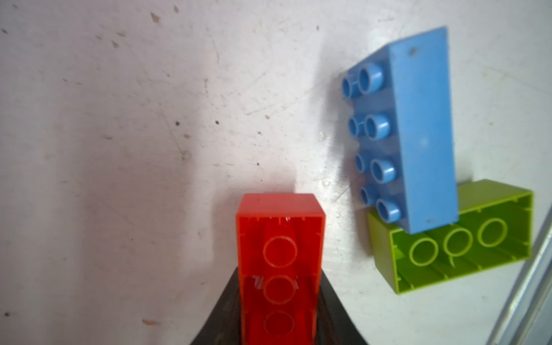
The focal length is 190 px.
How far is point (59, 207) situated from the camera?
9.6cm

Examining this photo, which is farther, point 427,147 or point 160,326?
point 160,326

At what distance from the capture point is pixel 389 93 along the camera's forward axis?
0.211ft

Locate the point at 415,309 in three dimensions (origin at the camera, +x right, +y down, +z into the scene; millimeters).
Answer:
(85, 81, 119)

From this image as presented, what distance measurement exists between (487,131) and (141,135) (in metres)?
0.17

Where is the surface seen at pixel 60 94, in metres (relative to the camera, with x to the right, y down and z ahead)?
(-0.097, -0.031, 0.085)

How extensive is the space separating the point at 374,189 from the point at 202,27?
0.10m

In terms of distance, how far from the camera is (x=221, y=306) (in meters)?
0.07

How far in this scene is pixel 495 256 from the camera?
9.0 cm

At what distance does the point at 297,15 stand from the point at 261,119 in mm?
44

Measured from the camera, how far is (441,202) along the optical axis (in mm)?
71

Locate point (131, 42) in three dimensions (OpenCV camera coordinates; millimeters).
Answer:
(-63, -51, 83)

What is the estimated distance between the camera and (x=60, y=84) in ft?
0.28

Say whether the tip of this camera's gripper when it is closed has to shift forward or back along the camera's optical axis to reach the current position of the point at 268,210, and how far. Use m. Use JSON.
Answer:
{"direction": "back", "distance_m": 0.022}

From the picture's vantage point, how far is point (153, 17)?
8.1 cm

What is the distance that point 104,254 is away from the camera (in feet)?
0.33

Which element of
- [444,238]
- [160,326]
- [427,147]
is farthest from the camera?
[160,326]

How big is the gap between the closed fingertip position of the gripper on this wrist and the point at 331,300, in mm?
32

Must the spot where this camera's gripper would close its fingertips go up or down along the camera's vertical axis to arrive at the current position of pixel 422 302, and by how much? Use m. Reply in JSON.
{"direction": "down", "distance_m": 0.026}

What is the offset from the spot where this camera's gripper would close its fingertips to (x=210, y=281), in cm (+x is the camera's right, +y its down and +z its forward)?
(-3.7, 0.8, 1.4)

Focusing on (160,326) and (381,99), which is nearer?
(381,99)

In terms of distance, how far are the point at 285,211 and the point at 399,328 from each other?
120mm

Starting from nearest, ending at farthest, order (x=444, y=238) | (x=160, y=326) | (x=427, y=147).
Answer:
(x=427, y=147) → (x=444, y=238) → (x=160, y=326)

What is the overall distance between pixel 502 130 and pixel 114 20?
18.9 cm

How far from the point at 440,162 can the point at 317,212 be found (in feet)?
0.15

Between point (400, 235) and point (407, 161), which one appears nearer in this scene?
point (407, 161)

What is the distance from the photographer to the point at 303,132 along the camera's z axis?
94mm
